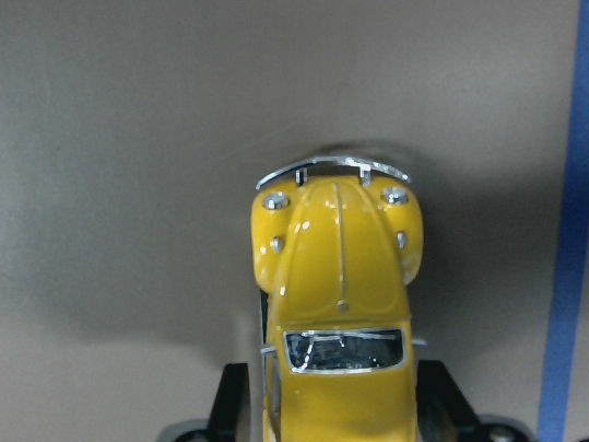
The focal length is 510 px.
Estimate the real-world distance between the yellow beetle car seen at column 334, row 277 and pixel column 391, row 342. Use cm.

approx. 2.2 centimeters

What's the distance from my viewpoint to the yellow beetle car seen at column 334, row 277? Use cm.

approx. 13.2 centimeters

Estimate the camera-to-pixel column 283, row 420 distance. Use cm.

approx. 12.9 centimeters

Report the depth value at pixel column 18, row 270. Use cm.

approx. 16.2 centimeters

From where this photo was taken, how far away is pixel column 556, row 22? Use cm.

approx. 14.8 centimeters

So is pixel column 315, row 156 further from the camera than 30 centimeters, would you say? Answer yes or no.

no

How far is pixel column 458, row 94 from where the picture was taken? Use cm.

approx. 15.3 centimeters

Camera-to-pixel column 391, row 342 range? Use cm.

approx. 13.0 centimeters

